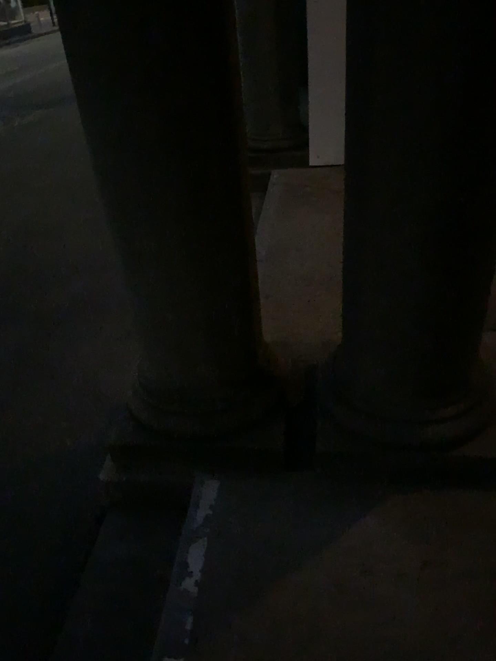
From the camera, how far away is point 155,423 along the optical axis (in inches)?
70.1

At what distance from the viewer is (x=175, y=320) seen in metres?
1.56

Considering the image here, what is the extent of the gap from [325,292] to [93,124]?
1.51 m

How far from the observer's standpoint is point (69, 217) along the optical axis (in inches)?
174

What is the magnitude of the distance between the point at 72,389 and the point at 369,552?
1.56 m

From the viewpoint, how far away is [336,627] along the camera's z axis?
4.38ft

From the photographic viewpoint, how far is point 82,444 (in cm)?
220

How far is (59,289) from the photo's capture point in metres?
3.38

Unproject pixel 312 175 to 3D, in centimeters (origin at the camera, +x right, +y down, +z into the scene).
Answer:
(47, -105, 388)

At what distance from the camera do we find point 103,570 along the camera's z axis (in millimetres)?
1701

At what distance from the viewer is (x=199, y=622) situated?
138 centimetres

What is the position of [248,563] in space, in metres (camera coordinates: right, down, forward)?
(0.00, 0.66, 1.50)

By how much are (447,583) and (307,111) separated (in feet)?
11.5

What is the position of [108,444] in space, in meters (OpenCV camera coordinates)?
(-0.49, 0.42, 1.92)

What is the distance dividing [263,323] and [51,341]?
1.20 m

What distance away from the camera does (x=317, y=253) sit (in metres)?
2.94
